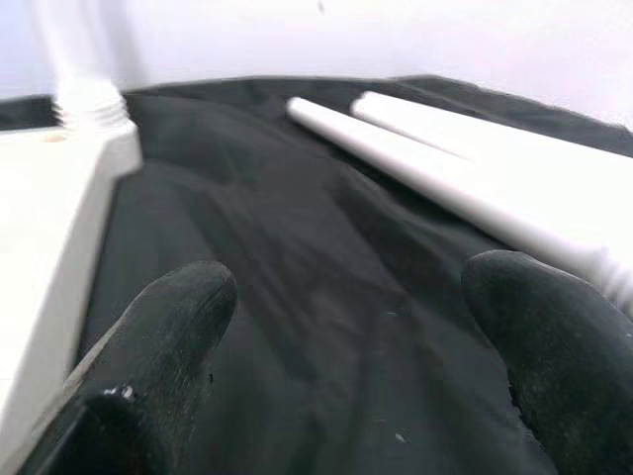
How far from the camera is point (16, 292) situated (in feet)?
0.619

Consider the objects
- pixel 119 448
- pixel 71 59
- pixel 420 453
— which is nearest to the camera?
pixel 119 448

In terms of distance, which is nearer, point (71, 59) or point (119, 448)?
point (119, 448)

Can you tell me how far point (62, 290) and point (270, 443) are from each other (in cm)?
13.5

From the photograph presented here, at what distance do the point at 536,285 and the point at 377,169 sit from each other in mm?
254

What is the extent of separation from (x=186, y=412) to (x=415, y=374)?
0.402 ft

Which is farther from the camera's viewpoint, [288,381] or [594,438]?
[288,381]

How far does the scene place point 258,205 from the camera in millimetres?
301

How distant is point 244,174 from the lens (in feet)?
1.126

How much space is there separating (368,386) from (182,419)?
0.109 meters

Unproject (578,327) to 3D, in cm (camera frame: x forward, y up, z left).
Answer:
(6.7, -1.6, -4.4)

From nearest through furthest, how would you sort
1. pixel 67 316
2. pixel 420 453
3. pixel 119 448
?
pixel 119 448 < pixel 420 453 < pixel 67 316

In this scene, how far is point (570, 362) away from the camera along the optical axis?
66 millimetres

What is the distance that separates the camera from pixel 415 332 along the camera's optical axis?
193 millimetres

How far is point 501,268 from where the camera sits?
0.286 ft

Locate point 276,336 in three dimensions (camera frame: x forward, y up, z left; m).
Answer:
(0.188, -0.049, 0.018)

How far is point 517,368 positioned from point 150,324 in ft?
0.230

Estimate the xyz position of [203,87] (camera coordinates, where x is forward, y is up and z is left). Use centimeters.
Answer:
(53.8, 19.5, 15.1)

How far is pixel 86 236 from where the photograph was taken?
0.816 ft

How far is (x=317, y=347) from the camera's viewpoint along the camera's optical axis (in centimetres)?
18.3

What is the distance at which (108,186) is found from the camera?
12.21 inches
